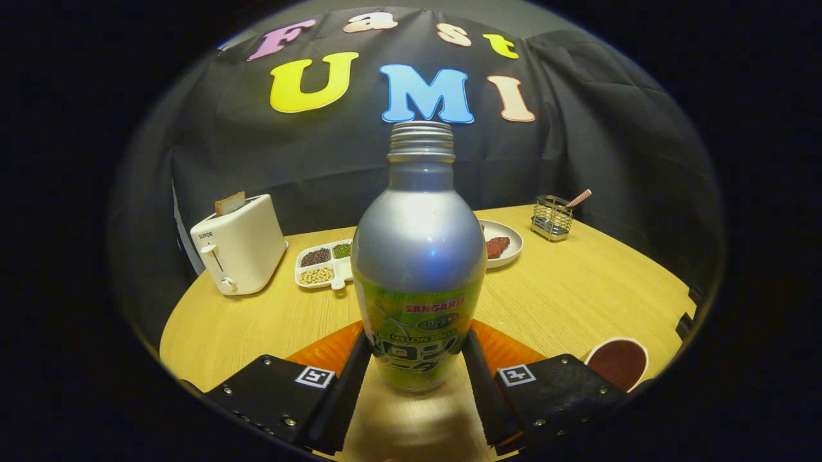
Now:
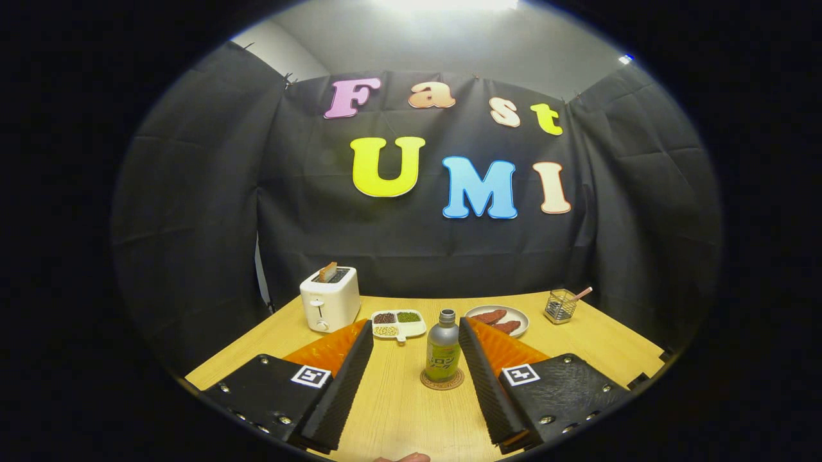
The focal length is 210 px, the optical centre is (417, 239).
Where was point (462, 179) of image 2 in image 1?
[405, 84]
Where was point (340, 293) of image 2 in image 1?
[232, 226]
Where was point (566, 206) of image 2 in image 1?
[530, 116]
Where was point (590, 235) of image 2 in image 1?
[559, 148]
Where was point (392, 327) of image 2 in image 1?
[325, 268]
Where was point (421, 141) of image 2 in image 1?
[354, 54]
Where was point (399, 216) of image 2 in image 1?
[327, 129]
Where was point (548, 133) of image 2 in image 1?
[503, 56]
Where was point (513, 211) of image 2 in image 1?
[469, 116]
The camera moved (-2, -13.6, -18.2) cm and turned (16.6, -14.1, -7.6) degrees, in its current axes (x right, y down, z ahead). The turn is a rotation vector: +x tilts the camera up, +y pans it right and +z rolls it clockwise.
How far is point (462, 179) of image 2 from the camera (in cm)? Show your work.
Same point in image 1: (405, 84)
Lens distortion: too large to triangulate
Estimated depth ~ 83.6 cm
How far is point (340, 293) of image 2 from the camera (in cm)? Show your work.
Same point in image 1: (232, 226)
Lens distortion: too large to triangulate
Estimated depth ~ 48.3 cm
